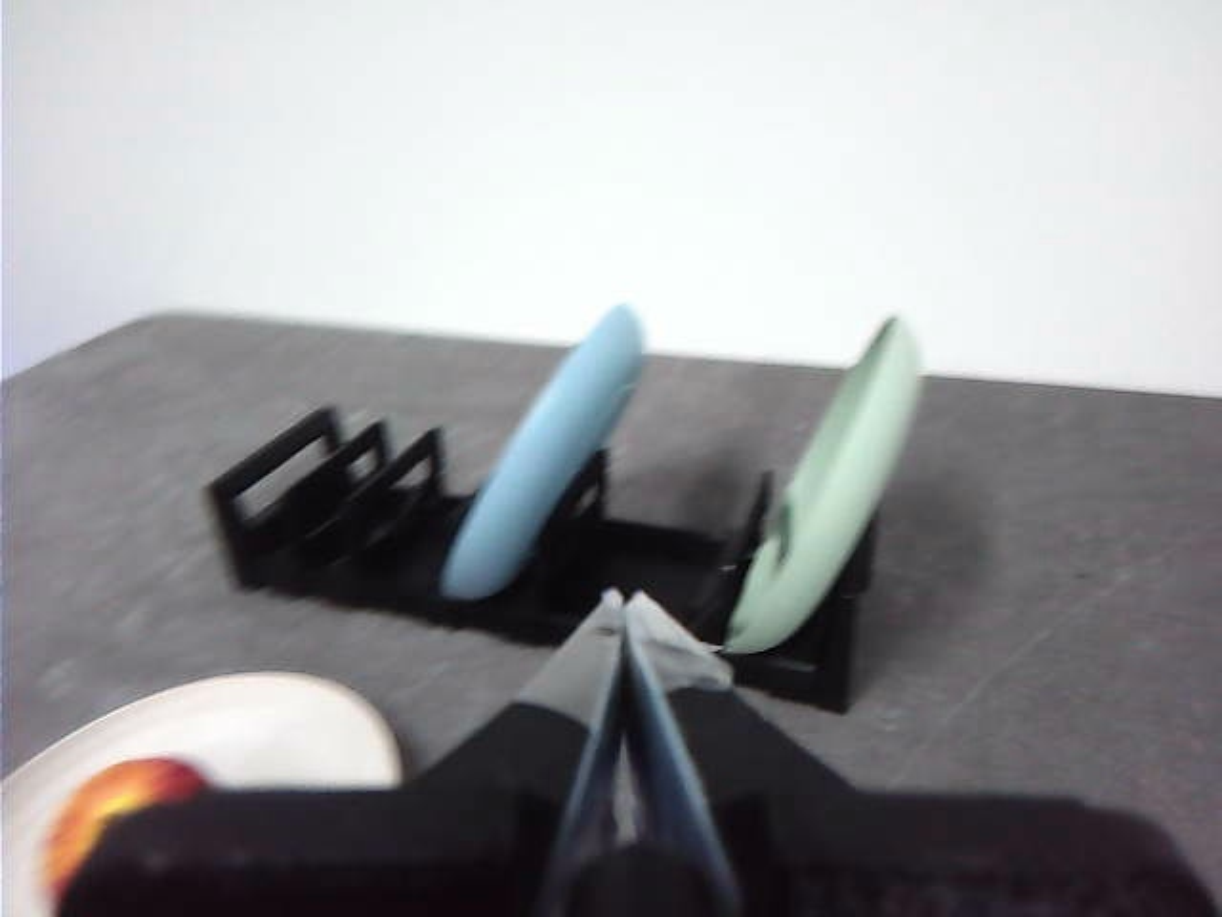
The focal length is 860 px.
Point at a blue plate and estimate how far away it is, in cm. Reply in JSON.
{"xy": [556, 449], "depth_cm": 41.9}
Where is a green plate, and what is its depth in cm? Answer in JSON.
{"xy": [831, 488], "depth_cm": 38.2}
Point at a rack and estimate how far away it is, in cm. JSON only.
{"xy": [346, 505], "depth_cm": 51.7}
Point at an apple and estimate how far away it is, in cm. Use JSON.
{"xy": [115, 791], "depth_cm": 35.1}
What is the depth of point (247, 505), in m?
0.658
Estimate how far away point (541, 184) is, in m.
0.829
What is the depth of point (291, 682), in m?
0.457
